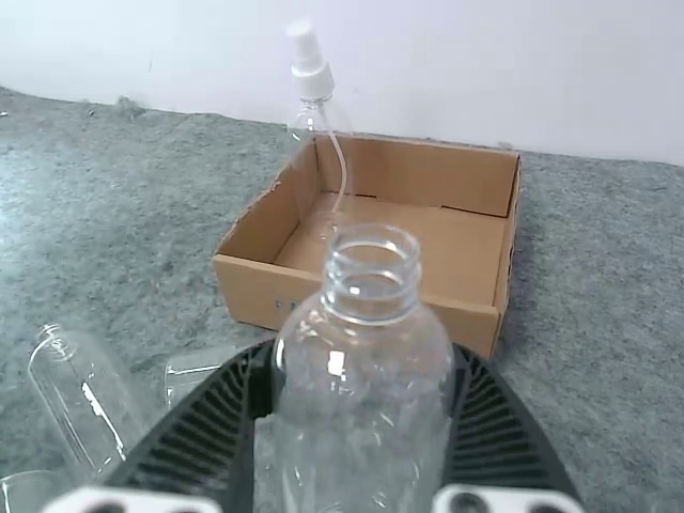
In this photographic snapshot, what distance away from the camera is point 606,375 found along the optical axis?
0.273m

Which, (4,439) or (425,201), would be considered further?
(425,201)

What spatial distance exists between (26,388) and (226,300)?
0.404ft

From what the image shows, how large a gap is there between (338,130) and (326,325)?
0.780 feet

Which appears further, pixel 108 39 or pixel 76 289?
pixel 108 39

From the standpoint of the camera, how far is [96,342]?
0.303m

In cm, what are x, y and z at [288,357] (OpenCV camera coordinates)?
(-1.6, 2.4, 11.6)

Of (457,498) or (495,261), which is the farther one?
(495,261)

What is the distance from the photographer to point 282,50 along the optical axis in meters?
0.462

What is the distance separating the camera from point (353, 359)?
0.113 m

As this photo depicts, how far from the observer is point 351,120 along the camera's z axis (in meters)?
0.486

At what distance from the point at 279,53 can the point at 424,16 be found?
14.5 centimetres

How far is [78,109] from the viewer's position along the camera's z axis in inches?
22.25

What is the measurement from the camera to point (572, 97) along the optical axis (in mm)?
406

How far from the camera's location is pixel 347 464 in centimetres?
11.6

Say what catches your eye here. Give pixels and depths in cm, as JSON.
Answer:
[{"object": "bottle", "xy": [363, 397], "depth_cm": 11.1}]

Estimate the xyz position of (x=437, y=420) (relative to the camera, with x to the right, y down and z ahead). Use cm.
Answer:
(2.0, 3.8, 11.3)

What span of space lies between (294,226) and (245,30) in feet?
0.726
